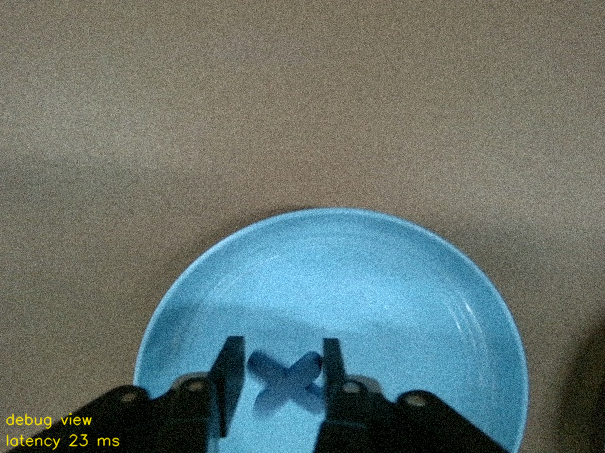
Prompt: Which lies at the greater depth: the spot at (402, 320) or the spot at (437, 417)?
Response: The spot at (402, 320)

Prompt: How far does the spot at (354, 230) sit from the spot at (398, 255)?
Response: About 2.4 cm

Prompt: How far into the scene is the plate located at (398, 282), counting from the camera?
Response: About 17.4 cm

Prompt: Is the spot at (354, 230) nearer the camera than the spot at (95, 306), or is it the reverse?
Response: The spot at (354, 230)

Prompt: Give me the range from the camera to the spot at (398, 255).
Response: About 17.0 cm

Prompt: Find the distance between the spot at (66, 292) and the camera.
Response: About 19.1 cm

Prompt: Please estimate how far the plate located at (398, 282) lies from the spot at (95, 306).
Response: About 15.6 cm

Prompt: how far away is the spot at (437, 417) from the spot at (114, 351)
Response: About 16.8 cm

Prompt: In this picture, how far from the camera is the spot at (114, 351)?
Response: About 19.5 cm

